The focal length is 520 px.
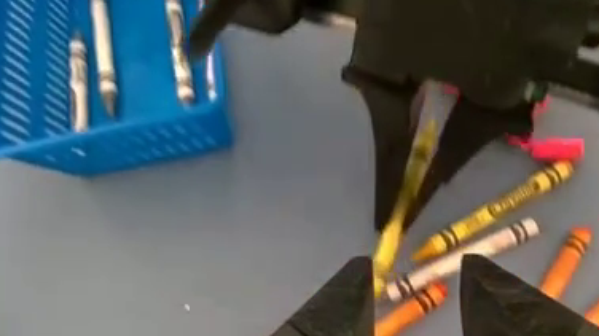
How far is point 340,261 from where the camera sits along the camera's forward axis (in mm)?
250

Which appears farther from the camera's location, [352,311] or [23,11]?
[23,11]

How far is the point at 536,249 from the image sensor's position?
234 mm

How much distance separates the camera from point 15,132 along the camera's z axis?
267 millimetres

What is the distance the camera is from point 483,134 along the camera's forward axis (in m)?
0.185

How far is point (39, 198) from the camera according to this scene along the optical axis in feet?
0.978

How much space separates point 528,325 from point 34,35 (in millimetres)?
309

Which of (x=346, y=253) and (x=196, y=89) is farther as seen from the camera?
(x=196, y=89)

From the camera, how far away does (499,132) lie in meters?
0.181

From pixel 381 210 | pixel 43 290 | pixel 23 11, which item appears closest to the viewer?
pixel 381 210

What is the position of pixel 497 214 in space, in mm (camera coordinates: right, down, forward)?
(96, 22, 241)

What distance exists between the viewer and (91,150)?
25.8 cm

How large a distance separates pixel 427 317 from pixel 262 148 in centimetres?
12.3

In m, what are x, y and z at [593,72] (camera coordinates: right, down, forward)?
(0.100, -0.033, 0.167)

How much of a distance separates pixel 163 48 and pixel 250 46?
0.175 feet

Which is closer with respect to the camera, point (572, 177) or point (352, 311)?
point (352, 311)

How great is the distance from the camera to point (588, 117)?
0.839ft

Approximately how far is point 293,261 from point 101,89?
151mm

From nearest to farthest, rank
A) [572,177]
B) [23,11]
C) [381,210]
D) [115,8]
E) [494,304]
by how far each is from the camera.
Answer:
[494,304] → [381,210] → [572,177] → [23,11] → [115,8]

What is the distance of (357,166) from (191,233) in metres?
0.091

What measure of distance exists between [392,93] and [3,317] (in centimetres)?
22.3

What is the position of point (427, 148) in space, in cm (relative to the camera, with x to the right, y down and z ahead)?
(5.9, -0.9, 23.2)

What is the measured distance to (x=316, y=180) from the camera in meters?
0.270
